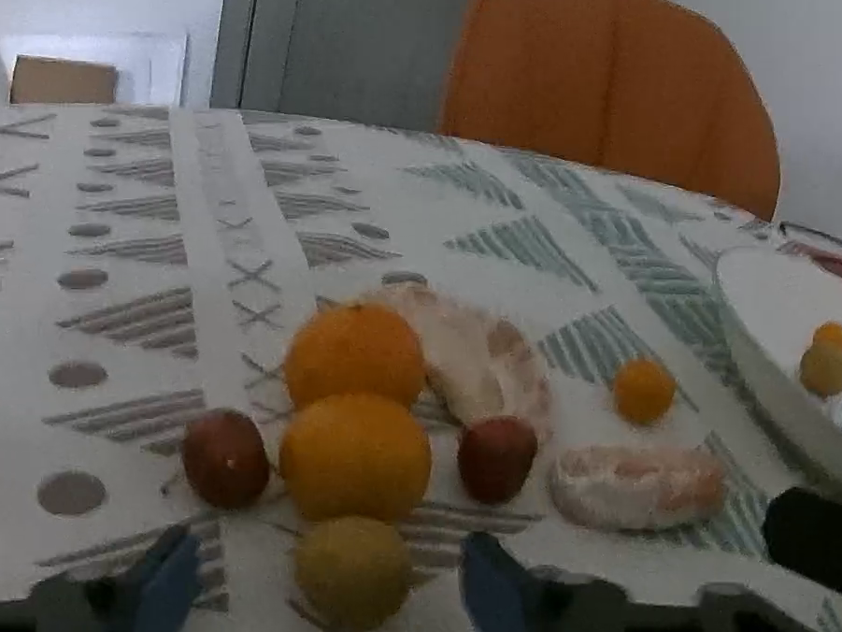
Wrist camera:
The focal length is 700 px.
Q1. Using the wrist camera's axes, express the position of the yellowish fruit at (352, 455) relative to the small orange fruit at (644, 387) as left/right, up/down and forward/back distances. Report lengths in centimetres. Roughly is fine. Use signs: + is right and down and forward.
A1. -11, +2, -7

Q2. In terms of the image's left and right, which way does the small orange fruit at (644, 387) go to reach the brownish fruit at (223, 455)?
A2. left

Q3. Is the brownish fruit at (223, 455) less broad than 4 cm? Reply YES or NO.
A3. YES.

